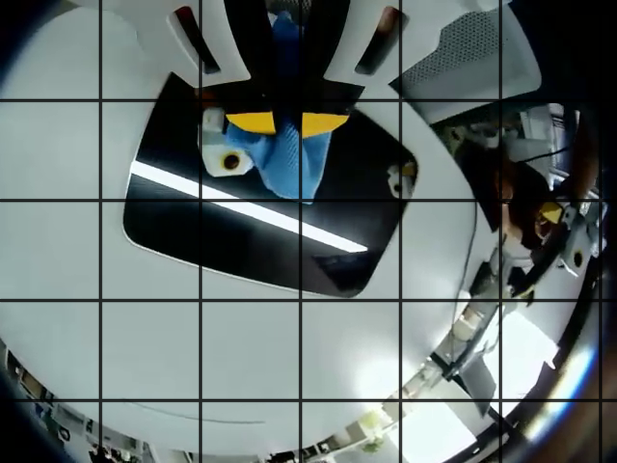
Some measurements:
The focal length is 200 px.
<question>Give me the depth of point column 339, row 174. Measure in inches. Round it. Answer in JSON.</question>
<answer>{"estimate_in": 6}</answer>
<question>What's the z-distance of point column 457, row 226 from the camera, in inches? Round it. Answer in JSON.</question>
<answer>{"estimate_in": 10}</answer>
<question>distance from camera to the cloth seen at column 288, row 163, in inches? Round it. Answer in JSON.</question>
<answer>{"estimate_in": 4}</answer>
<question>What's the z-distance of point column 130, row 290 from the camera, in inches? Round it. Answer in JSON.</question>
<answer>{"estimate_in": 5}</answer>
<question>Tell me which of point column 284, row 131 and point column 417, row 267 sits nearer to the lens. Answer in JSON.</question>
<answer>{"estimate": "point column 284, row 131"}</answer>
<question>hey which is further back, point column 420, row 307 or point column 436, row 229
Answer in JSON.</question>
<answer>{"estimate": "point column 420, row 307"}</answer>
